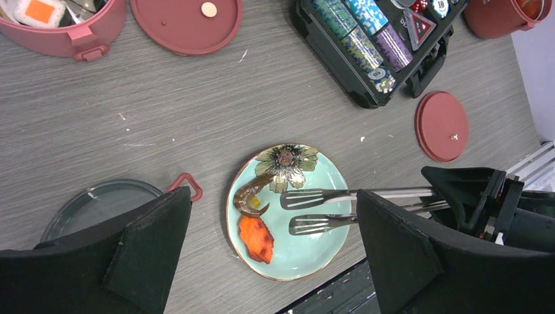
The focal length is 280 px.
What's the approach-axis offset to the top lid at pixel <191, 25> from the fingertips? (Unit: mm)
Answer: 305 mm
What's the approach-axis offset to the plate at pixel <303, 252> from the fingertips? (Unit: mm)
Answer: 84 mm
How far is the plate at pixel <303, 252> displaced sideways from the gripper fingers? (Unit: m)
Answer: 0.042 m to the right
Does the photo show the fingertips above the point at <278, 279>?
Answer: yes
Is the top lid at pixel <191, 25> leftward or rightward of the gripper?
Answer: left
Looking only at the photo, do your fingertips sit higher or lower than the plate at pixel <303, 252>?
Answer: higher
